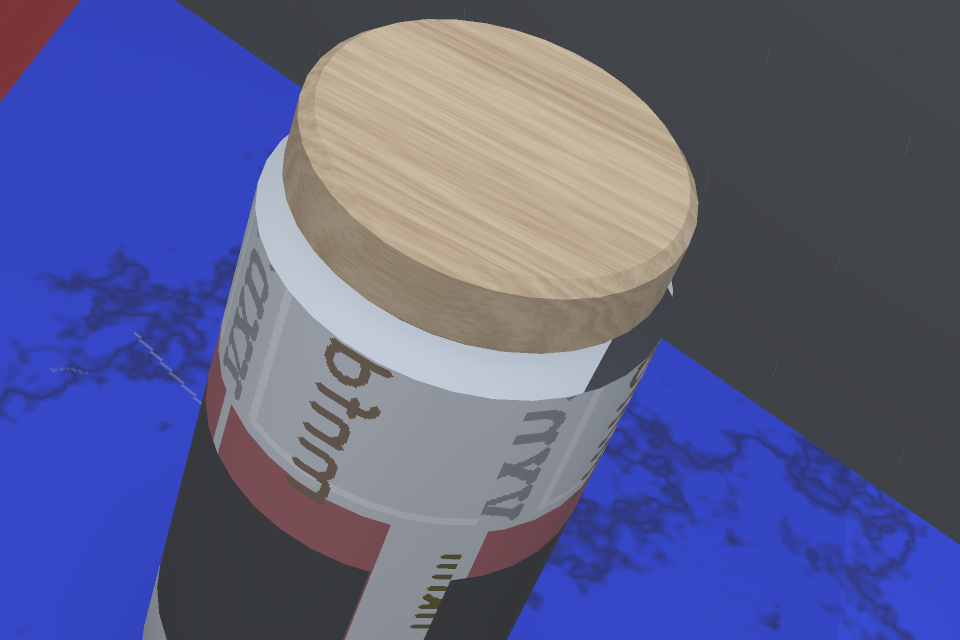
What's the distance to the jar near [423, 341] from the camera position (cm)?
24.0 cm
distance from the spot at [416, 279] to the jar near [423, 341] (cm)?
1.2 cm
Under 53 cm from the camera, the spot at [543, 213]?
yep
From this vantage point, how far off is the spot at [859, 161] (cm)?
64.7 cm
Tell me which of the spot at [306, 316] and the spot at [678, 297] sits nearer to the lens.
the spot at [306, 316]
